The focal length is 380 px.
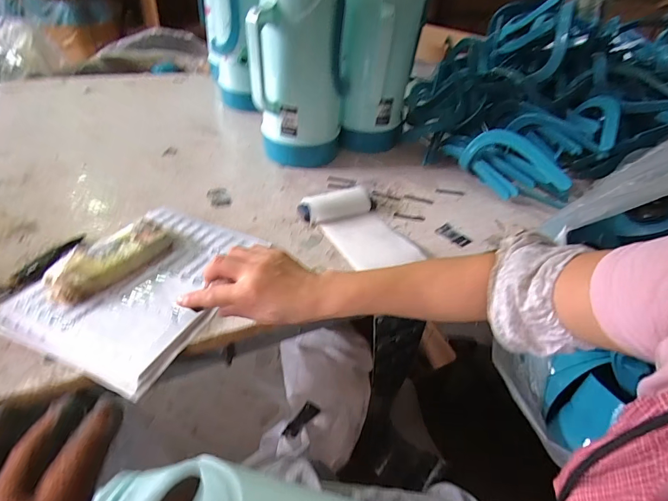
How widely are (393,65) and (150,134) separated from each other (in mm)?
568

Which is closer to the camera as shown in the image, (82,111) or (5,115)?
(5,115)

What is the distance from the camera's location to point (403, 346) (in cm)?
60.8

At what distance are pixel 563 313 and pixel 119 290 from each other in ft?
1.539

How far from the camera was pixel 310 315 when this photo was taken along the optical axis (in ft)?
1.193

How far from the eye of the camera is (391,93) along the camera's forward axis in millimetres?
953

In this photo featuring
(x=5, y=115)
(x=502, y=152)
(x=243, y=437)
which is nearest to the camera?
(x=243, y=437)

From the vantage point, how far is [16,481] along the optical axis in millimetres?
170

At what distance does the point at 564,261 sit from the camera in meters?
0.321

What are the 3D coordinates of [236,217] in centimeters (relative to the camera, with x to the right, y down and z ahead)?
(-16.0, -5.4, 62.0)

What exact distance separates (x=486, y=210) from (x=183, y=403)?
2.025ft

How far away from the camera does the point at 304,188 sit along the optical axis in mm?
710

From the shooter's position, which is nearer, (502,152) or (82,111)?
(502,152)

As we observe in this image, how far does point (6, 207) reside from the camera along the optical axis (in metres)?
0.576

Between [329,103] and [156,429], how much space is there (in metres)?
0.637

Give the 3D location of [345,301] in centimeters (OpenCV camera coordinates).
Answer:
(1.1, 4.9, 36.6)

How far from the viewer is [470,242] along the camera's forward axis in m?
0.612

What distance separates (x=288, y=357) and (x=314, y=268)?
150 mm

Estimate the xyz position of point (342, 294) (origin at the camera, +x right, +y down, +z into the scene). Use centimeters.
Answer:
(0.8, 4.2, 36.4)

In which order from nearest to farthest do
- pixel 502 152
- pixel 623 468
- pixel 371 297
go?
pixel 623 468
pixel 371 297
pixel 502 152

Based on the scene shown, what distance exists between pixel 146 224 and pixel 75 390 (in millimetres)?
230

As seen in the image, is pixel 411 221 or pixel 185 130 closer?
pixel 411 221

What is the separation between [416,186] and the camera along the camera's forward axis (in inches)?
28.97
